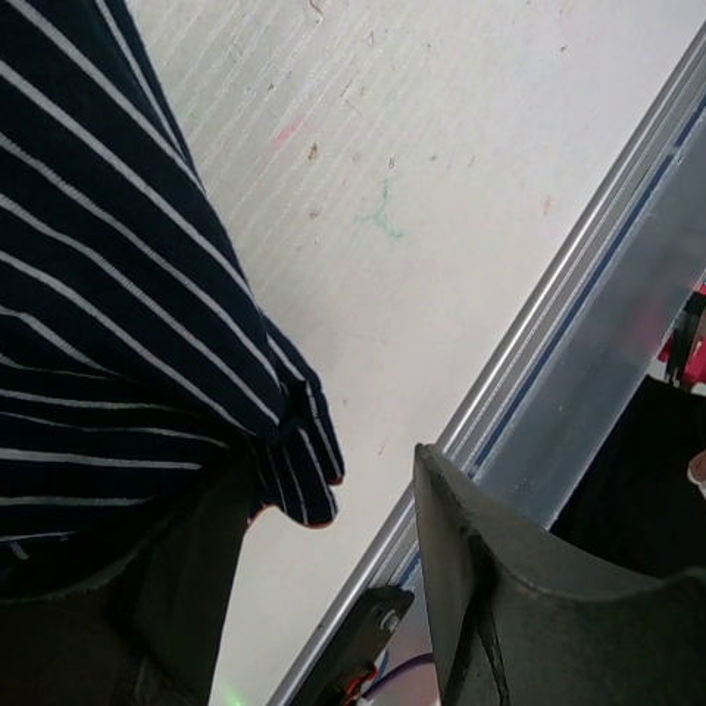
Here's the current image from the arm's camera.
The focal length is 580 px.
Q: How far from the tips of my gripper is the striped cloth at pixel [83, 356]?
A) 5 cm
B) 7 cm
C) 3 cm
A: B
